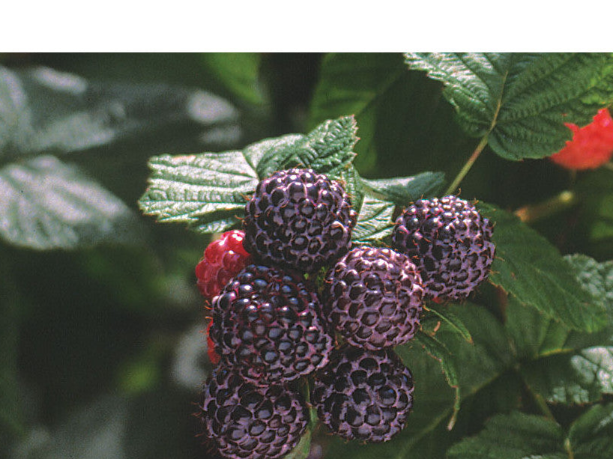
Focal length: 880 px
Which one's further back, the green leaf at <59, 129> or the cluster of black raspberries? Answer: green leaf
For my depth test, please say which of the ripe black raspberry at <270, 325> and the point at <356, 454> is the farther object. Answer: point at <356, 454>
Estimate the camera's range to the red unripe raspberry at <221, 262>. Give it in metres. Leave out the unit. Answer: 0.105
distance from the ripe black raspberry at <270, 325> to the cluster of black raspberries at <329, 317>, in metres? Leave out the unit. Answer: 0.007
